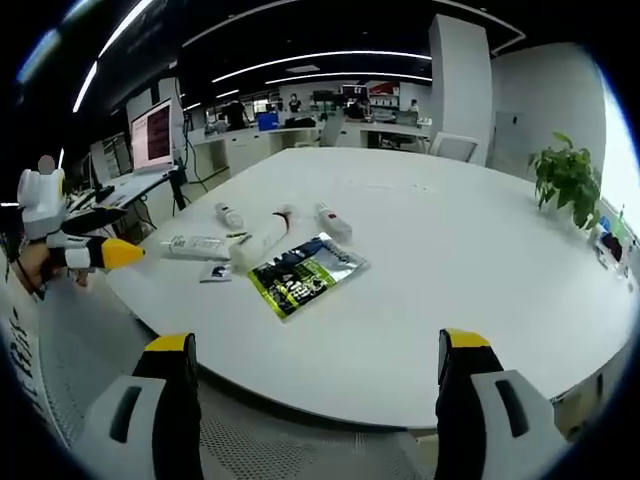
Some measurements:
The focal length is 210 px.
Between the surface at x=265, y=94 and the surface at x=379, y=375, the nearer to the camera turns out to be the surface at x=379, y=375.
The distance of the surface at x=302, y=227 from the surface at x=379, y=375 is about 31.4 cm.
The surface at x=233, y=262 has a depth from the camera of 34.4 cm.
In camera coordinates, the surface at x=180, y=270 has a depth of 33.9 cm.
